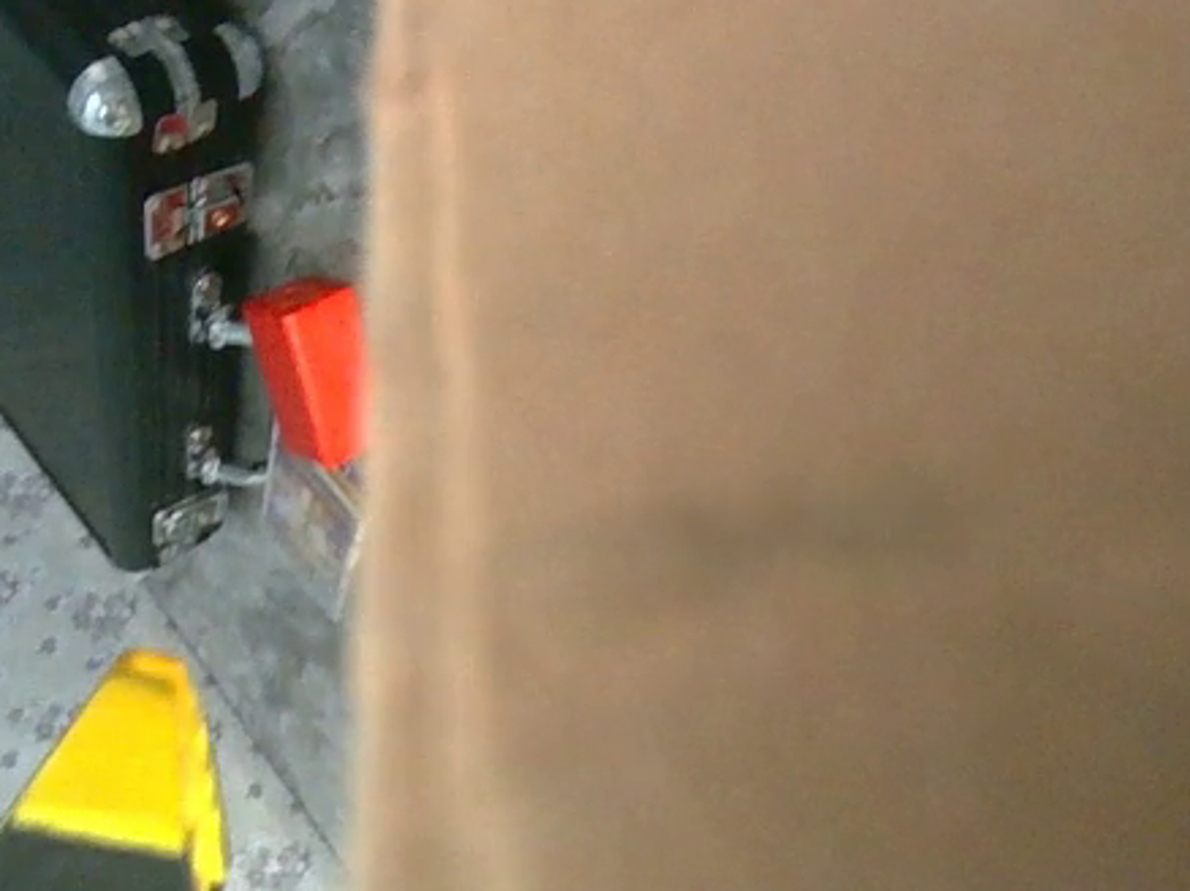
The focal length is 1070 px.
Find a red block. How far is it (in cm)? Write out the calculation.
Position in the image: (305, 332)
Opposite edges: (293, 281), (342, 462)
Apparent size = √((342 − 293)² + (462 − 281)²) = 188 px
Real size ≈ 6.6 cm
Distance = focal length × real size ÷ apparent size = 1070 × 6.6 ÷ 188 = 37.6 cm
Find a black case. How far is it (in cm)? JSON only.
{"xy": [71, 245], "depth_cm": 36.6}
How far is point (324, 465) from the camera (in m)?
0.387
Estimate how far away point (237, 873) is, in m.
0.764
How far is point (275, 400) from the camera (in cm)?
38.9
